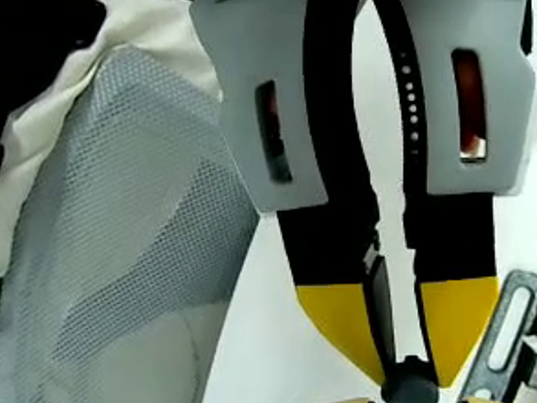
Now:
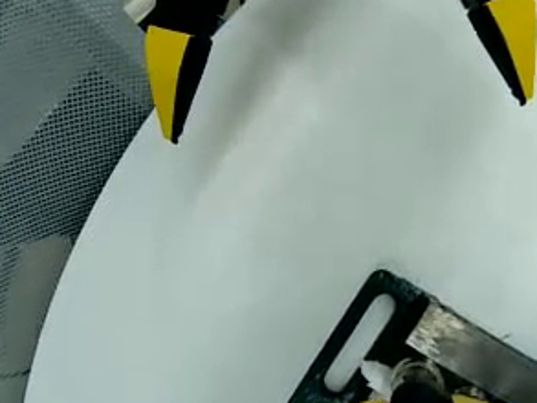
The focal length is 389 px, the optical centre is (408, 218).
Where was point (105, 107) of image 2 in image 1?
[223, 191]
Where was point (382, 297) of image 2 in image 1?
[519, 290]
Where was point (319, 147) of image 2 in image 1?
hidden
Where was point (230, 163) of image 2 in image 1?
hidden
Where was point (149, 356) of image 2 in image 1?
[331, 388]
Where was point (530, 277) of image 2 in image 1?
out of view
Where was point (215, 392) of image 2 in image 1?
hidden
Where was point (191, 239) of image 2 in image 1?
hidden
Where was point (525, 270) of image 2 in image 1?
out of view
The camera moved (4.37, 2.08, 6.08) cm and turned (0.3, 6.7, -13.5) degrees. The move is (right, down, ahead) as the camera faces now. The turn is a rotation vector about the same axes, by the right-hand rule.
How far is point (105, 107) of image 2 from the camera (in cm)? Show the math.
In image 1: (223, 191)
Lens distortion: too large to triangulate
Depth by eye ≈ 20.1 cm
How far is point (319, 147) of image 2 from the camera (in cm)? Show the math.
In image 1: hidden, so can't triangulate
Depth by eye ≈ 20.8 cm
